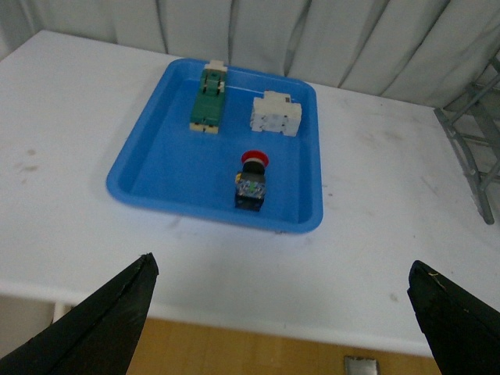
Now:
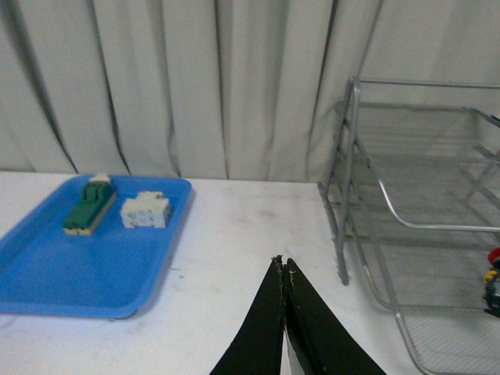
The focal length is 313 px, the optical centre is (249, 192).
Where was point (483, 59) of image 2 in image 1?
out of view
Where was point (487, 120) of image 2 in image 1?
out of view
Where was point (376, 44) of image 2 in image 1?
out of view
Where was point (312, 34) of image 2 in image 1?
out of view
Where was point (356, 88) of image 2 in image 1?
out of view
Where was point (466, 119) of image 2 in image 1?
out of view
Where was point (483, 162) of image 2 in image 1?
out of view
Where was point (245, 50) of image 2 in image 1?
out of view
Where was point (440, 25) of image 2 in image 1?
out of view
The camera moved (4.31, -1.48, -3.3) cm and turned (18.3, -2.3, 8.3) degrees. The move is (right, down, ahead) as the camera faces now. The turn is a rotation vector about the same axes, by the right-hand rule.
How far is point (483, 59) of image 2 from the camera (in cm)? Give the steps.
Match in image 1: out of view, so can't triangulate
Depth ~ 52.5 cm
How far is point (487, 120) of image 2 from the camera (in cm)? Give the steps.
Match in image 1: out of view, so can't triangulate
Depth ~ 55.7 cm
